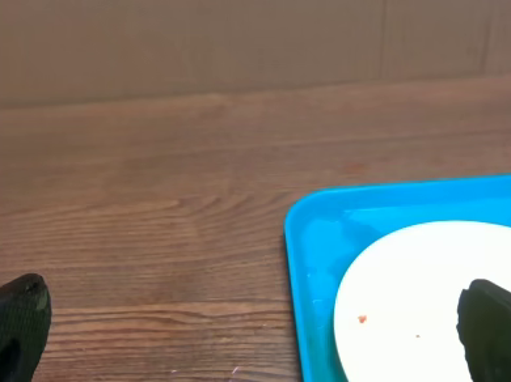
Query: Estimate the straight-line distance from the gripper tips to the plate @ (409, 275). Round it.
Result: It measures 23 cm.
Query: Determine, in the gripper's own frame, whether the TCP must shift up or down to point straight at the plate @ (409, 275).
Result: It's down.
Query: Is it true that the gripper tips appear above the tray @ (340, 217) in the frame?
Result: No.
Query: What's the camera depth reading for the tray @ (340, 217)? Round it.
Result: Close to 36 cm.
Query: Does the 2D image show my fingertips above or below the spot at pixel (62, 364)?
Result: The fingertips appear above the spot at pixel (62, 364) in the 2D image.
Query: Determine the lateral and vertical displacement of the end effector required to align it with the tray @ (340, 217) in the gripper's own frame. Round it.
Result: You'd move 7 cm right and 14 cm down.
